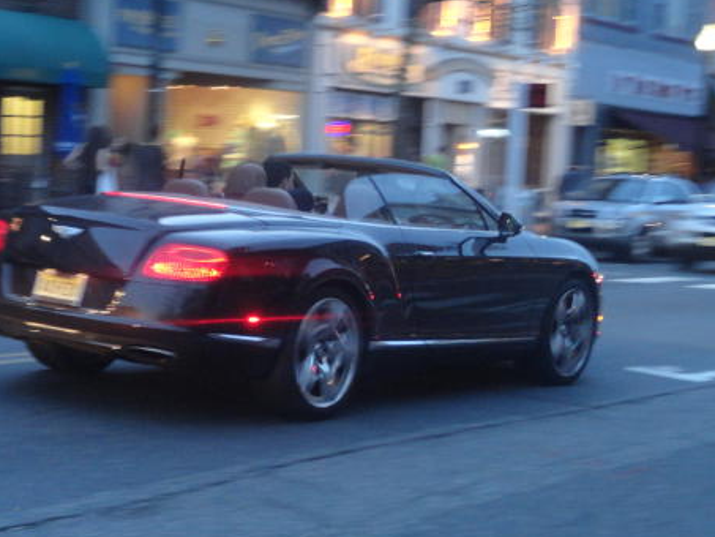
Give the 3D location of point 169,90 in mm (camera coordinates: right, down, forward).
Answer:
(-3565, -3370, 24983)

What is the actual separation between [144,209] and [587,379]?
398cm

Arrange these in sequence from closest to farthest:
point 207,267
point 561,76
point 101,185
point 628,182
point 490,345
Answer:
point 207,267
point 490,345
point 101,185
point 628,182
point 561,76

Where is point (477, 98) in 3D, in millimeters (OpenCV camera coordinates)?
(2962, -4192, 32708)

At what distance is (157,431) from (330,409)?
1.06 metres

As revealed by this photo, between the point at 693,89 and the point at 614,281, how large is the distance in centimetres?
2327

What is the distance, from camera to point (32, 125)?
72.9ft

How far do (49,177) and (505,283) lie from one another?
1375cm

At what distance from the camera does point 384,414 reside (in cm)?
765

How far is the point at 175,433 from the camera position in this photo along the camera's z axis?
6.66 m

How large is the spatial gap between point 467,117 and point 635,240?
9857 millimetres

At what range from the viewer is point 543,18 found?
34661 mm

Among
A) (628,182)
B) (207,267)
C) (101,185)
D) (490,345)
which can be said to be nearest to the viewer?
(207,267)

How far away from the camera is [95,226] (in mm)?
6739

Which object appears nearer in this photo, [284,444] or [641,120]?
[284,444]

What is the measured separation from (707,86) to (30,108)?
2512cm

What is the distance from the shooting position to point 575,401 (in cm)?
862

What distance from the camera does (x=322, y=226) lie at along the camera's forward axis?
7.23 metres

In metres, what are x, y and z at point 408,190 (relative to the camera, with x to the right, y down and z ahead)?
(0.31, -0.48, 8.06)

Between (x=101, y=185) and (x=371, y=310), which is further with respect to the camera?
(x=101, y=185)

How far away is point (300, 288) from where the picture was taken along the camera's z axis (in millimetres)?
6854

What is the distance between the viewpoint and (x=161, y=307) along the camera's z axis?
6474mm

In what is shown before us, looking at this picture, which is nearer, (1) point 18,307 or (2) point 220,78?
(1) point 18,307
